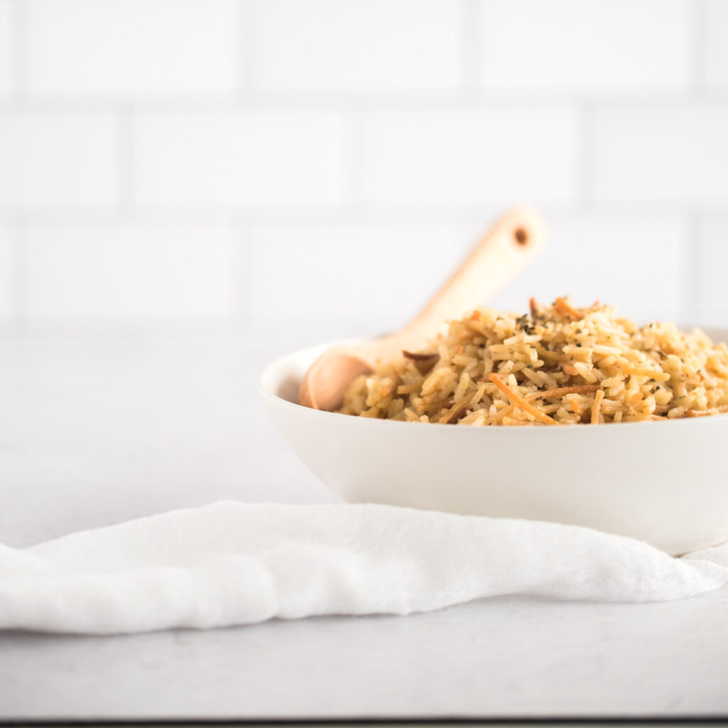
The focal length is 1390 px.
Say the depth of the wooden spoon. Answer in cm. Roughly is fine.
69 cm
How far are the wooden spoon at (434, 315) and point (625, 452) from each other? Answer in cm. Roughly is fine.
15 cm
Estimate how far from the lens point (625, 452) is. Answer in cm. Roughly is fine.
58 cm
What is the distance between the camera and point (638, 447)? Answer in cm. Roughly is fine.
58 cm
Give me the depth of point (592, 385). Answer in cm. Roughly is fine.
61 cm
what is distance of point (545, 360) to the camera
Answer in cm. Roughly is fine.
62 cm
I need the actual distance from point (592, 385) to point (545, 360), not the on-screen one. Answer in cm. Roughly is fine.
3 cm
